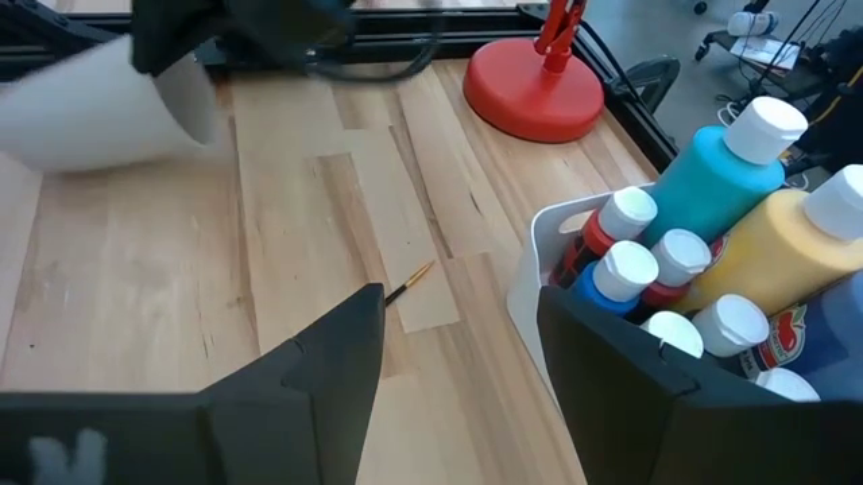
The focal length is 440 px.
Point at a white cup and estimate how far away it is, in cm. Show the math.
Location: (95, 115)
Edges: (99, 46), (115, 165)
Size in pixels = √((115 − 99)² + (165 − 46)²) = 120 px
Actual size ≈ 7.8 cm
Depth = focal length × actual size / size in pixels = 440 × 7.8 / 120 = 28.6 cm
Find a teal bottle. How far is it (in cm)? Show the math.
Location: (720, 177)
Edges: (691, 141), (749, 210)
Size in pixels = √((749 − 691)² + (210 − 141)²) = 90 px
Actual size ≈ 4.7 cm
Depth = focal length × actual size / size in pixels = 440 × 4.7 / 90 = 23.0 cm
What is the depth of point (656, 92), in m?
0.493
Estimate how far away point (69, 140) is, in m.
0.287
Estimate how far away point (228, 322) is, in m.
0.282
